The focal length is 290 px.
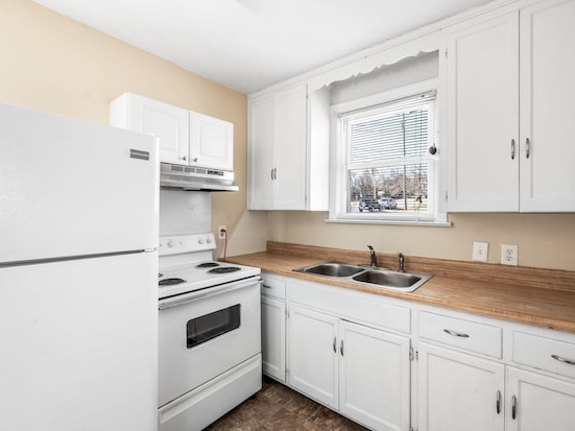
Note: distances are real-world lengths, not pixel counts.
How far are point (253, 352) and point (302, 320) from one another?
0.43 m

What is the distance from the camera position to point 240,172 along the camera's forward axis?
9.54 feet

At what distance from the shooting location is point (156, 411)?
1.27 metres

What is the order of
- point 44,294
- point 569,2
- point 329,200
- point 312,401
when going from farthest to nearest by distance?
1. point 329,200
2. point 312,401
3. point 569,2
4. point 44,294

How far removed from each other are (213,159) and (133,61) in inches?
34.5

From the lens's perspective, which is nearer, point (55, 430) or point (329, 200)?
point (55, 430)

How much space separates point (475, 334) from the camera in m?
1.37

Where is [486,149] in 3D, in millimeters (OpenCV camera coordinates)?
(1117, -368, 1601)

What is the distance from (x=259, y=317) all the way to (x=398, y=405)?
104cm

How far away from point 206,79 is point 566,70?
2461 millimetres

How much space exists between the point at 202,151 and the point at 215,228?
29.6 inches

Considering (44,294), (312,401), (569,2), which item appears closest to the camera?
(44,294)

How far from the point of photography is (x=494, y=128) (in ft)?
5.18

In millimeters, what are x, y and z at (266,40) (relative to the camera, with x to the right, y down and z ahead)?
(-141, -1212, 2029)

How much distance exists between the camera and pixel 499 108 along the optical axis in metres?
1.56

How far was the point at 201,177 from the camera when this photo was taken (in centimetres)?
205

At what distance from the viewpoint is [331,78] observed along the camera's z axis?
231 centimetres

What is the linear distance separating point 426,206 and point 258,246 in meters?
1.68

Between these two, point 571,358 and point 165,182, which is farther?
point 165,182

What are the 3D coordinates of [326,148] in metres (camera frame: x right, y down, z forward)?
(0.35, -0.60, 2.63)

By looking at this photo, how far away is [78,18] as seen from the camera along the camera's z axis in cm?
187

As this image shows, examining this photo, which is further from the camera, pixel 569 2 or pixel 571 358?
pixel 569 2

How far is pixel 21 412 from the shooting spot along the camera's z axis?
3.12ft
